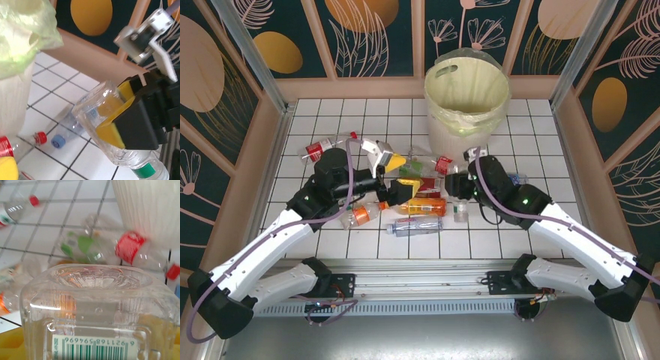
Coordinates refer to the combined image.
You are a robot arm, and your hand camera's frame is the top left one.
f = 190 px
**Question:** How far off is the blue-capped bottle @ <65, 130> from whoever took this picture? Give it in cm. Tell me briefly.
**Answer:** It's 51.5 centimeters away.

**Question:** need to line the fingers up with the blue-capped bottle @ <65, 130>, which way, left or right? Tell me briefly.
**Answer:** For the blue-capped bottle @ <65, 130>, it's left.

